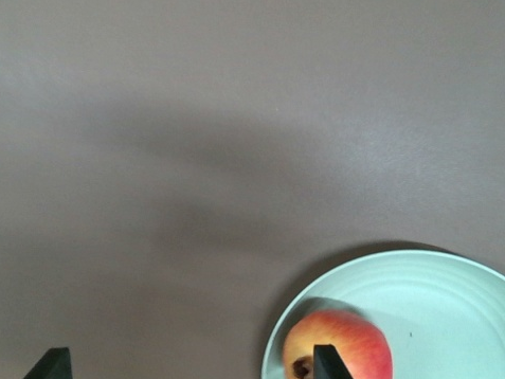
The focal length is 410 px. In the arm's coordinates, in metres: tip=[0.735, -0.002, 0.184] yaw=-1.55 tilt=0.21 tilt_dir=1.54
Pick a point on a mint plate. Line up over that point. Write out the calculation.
Mint plate: at (470, 309)
Going straight down, the gripper lands at: (252, 250)
Error right in the image ≈ 0.170 m
Error up in the image ≈ -0.042 m
Image right, in the arm's axes = (cos(yaw), sin(yaw)) = (cos(-1.55), sin(-1.55)) = (0.021, -1.000)
Image up, in the arm's axes = (-sin(yaw), cos(yaw)) = (1.000, 0.021)
Move = error right × image right + error up × image up = 0.170 × (0.021, -1.000) + (-0.042) × (1.000, 0.021) = (-0.038, -0.171) m
Goal = tip + move = (0.735, -0.002) + (-0.038, -0.171) = (0.697, -0.173) m
Length of the move = √((-0.038)² + (-0.171)²) = 0.175 m
Lined up already (within 0.02 m)? 0.175 ≥ 0.02, so no
